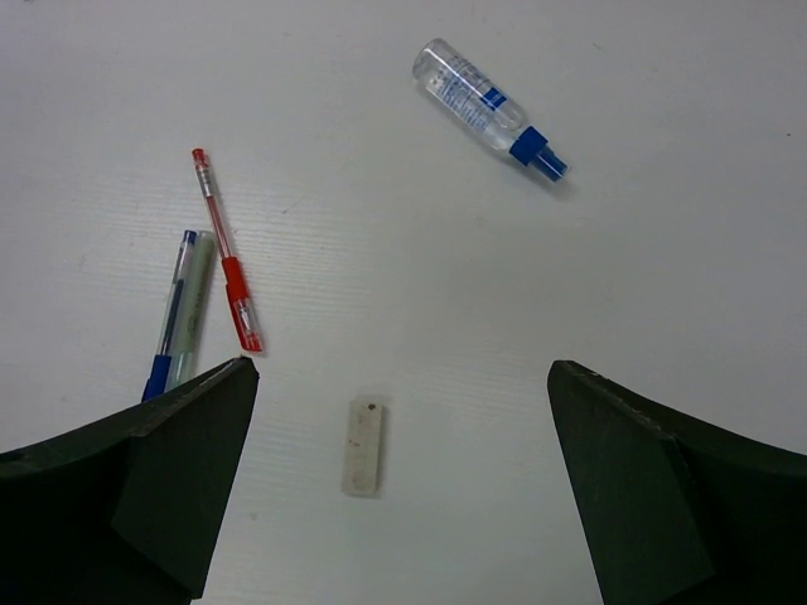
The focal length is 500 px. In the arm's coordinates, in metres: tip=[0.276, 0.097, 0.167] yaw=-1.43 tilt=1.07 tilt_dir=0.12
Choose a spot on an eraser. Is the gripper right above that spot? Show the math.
Eraser: pixel (362, 448)
Going straight down, the gripper lands at: (396, 391)
Gap right in the image ≈ -0.021 m
Gap up in the image ≈ -0.033 m
Image right, in the arm's axes = (cos(yaw), sin(yaw)) = (cos(-1.43), sin(-1.43)) = (0.140, -0.990)
Image up, in the arm's axes = (-sin(yaw), cos(yaw)) = (0.990, 0.140)
Move = gap right × image right + gap up × image up = -0.021 × (0.140, -0.990) + (-0.033) × (0.990, 0.140) = (-0.036, 0.016) m
Target = tip + move = (0.276, 0.097) + (-0.036, 0.016) = (0.240, 0.113) m
Length of the move = √((-0.036)² + 0.016²) = 0.039 m
Lined up (within 0.02 m)? 0.039 ≥ 0.02, so no
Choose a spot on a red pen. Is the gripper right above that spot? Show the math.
Red pen: pixel (242, 309)
Going straight down, the gripper lands at: (396, 391)
Gap right in the image ≈ -0.098 m
Gap up in the image ≈ 0.051 m
Image right, in the arm's axes = (cos(yaw), sin(yaw)) = (cos(-1.43), sin(-1.43)) = (0.140, -0.990)
Image up, in the arm's axes = (-sin(yaw), cos(yaw)) = (0.990, 0.140)
Move = gap right × image right + gap up × image up = -0.098 × (0.140, -0.990) + 0.051 × (0.990, 0.140) = (0.037, 0.104) m
Target = tip + move = (0.276, 0.097) + (0.037, 0.104) = (0.313, 0.201) m
Length of the move = √(0.037² + 0.104²) = 0.110 m
Lined up (within 0.02 m)? 0.110 ≥ 0.02, so no
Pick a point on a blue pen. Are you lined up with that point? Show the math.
Blue pen: pixel (172, 311)
Going straight down, the gripper lands at: (396, 391)
Gap right in the image ≈ -0.144 m
Gap up in the image ≈ 0.051 m
Image right, in the arm's axes = (cos(yaw), sin(yaw)) = (cos(-1.43), sin(-1.43)) = (0.140, -0.990)
Image up, in the arm's axes = (-sin(yaw), cos(yaw)) = (0.990, 0.140)
Move = gap right × image right + gap up × image up = -0.144 × (0.140, -0.990) + 0.051 × (0.990, 0.140) = (0.030, 0.150) m
Target = tip + move = (0.276, 0.097) + (0.030, 0.150) = (0.306, 0.247) m
Length of the move = √(0.030² + 0.150²) = 0.153 m
Lined up (within 0.02 m)? 0.153 ≥ 0.02, so no
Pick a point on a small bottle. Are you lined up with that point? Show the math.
Small bottle: pixel (497, 120)
Going straight down, the gripper lands at: (396, 391)
Gap right in the image ≈ 0.067 m
Gap up in the image ≈ 0.176 m
Image right, in the arm's axes = (cos(yaw), sin(yaw)) = (cos(-1.43), sin(-1.43)) = (0.140, -0.990)
Image up, in the arm's axes = (-sin(yaw), cos(yaw)) = (0.990, 0.140)
Move = gap right × image right + gap up × image up = 0.067 × (0.140, -0.990) + 0.176 × (0.990, 0.140) = (0.184, -0.042) m
Target = tip + move = (0.276, 0.097) + (0.184, -0.042) = (0.460, 0.055) m
Length of the move = √(0.184² + (-0.042)²) = 0.189 m
Lined up (within 0.02 m)? 0.189 ≥ 0.02, so no
